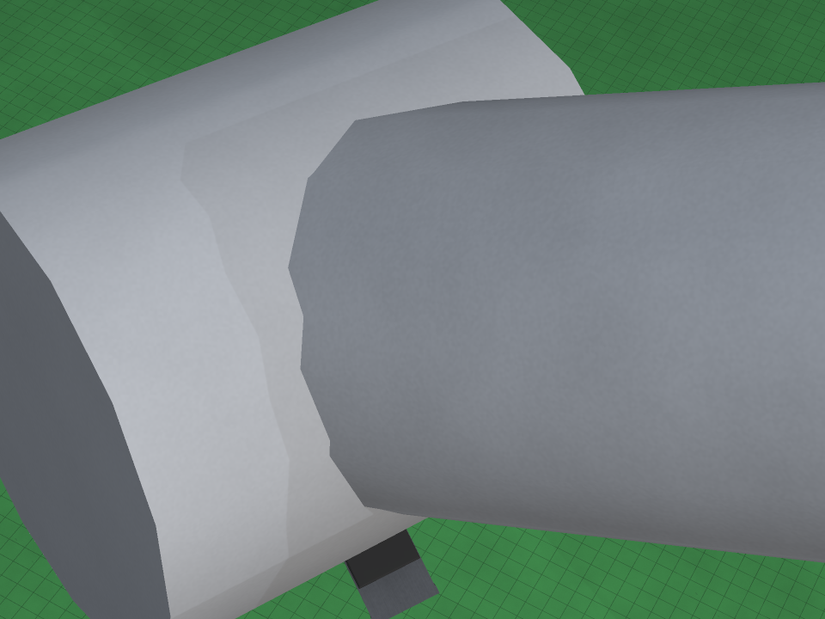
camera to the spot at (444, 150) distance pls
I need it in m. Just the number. 0.284
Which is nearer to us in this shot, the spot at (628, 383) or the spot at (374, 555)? spot at (628, 383)
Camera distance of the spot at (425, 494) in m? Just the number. 0.292
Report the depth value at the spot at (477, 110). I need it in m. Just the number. 0.295
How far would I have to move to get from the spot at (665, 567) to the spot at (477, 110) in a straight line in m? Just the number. 1.288
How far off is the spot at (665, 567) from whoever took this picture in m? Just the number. 1.542
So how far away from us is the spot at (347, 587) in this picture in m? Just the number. 1.499
